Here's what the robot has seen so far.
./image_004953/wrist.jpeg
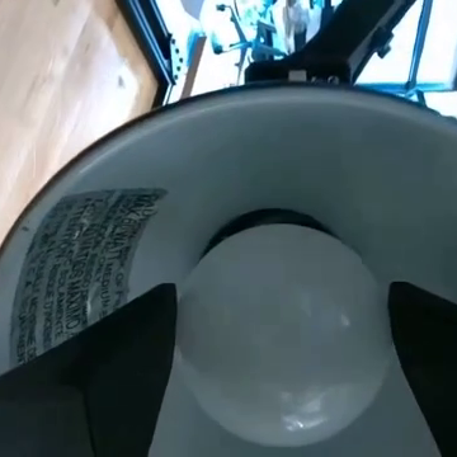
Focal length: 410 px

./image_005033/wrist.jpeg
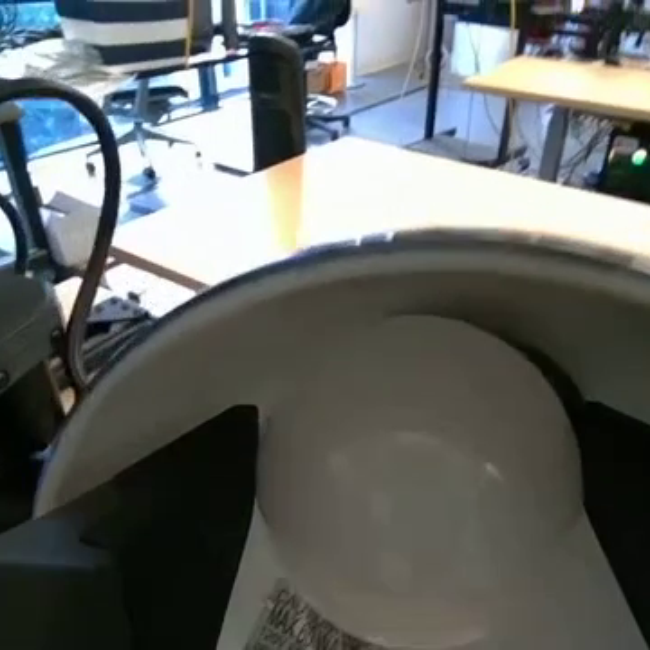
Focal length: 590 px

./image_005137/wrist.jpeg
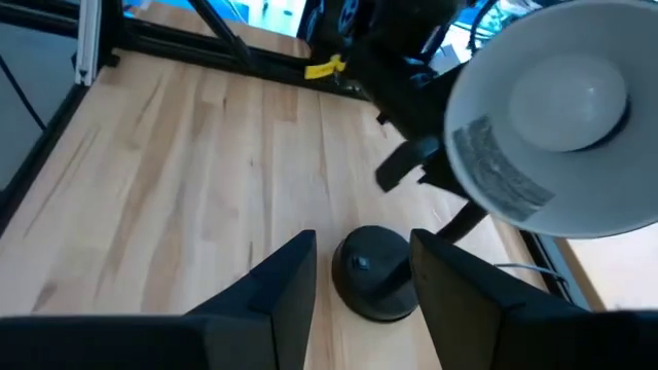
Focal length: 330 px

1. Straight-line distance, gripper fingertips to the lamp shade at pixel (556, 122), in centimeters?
18.3 cm
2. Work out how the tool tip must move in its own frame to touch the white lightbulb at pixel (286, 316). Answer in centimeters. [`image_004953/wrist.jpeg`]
left 0.1 cm, down 0.2 cm, back 0.4 cm
